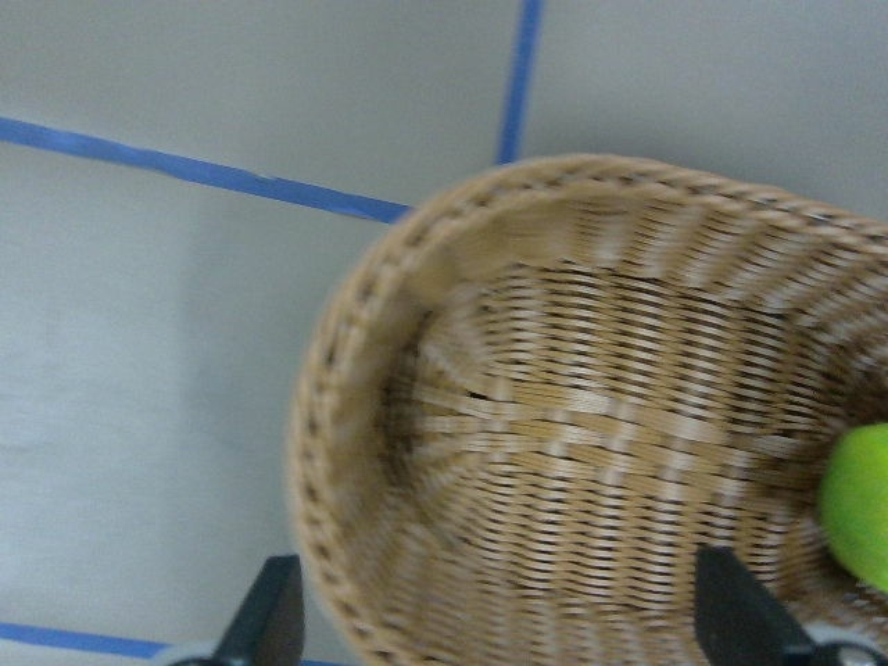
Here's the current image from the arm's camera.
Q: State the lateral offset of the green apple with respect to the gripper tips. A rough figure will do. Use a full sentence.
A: Measured left/right from the fingertips, the green apple sits 171 millimetres right.
